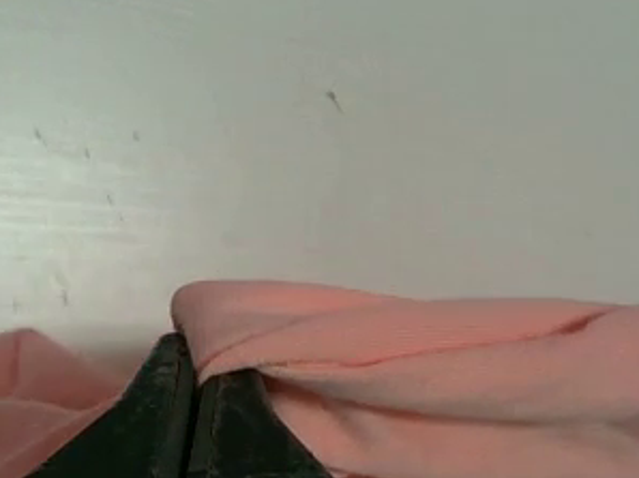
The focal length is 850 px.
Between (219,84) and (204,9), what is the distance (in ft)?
0.100

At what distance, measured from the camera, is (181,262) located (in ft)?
1.052

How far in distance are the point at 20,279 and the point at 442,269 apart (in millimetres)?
185

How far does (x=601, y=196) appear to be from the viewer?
434 millimetres

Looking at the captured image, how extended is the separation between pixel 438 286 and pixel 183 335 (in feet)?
0.818

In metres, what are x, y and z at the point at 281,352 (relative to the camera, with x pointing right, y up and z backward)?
(-0.006, -0.018, -0.135)

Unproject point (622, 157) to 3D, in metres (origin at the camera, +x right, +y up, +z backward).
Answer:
(0.153, 0.041, -0.444)

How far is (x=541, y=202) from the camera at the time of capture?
1.359 feet

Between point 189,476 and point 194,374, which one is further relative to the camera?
point 194,374

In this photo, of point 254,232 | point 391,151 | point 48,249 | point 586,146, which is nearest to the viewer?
point 48,249

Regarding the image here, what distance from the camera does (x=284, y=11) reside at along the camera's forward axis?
35.3cm

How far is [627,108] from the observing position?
0.449 meters

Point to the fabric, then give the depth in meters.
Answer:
(535,384), 0.169 meters

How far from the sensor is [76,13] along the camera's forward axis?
0.309m

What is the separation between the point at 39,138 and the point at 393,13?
16.9 centimetres

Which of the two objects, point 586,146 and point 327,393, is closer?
point 327,393

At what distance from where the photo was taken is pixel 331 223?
0.355 meters

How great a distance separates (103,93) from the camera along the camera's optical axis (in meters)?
0.311
